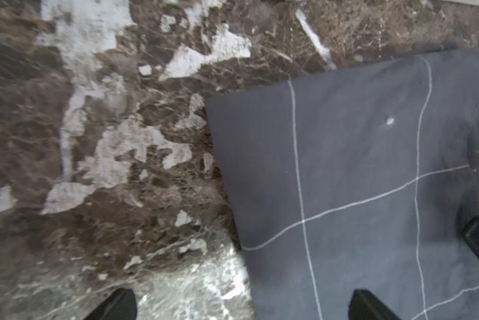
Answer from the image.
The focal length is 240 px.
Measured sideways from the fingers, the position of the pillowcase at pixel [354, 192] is sixty-four millimetres right.
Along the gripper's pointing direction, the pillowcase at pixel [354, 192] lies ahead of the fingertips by fifty-six millimetres.
